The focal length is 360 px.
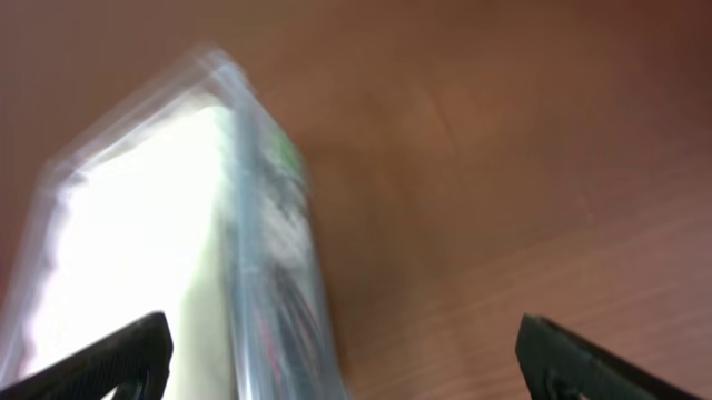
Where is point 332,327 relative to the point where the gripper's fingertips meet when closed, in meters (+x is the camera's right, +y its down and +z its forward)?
(-0.018, 0.080, 0.228)

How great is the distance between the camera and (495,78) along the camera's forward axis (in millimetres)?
361

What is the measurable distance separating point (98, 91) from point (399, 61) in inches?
19.23

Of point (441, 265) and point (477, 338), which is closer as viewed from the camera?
point (477, 338)

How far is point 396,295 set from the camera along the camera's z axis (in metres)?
0.308

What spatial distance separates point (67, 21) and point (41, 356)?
0.548 m

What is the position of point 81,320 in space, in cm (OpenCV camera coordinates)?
(-19.9, 9.0, 26.3)

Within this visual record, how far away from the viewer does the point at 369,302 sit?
1.037 feet

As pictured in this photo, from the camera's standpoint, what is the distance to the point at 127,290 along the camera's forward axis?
0.256 meters

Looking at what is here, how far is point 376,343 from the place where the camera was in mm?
297

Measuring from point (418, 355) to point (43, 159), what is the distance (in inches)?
28.99

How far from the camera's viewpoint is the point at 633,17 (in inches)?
12.61

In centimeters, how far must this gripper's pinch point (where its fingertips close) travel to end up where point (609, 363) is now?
5.6

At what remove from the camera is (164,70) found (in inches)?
22.68

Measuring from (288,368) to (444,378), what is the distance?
113 millimetres

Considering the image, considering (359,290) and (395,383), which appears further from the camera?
(359,290)

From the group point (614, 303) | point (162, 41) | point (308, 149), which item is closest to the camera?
point (614, 303)

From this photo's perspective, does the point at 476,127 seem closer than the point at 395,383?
No

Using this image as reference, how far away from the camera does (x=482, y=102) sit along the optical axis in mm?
355

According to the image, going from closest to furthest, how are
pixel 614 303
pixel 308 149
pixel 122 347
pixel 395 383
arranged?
pixel 122 347 < pixel 614 303 < pixel 395 383 < pixel 308 149

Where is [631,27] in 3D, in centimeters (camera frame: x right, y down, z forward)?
(24.7, -15.2, 31.7)

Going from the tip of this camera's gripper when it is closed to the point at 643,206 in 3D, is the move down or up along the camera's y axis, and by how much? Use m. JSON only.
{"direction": "up", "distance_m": 0.030}

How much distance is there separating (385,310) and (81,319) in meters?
0.232

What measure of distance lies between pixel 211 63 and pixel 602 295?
60.1 cm

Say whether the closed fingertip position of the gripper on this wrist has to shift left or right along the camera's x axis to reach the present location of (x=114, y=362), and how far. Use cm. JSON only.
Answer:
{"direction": "left", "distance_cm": 4.7}

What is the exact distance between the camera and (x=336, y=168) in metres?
0.409

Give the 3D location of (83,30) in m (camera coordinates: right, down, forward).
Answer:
(-0.419, -0.262, 0.556)
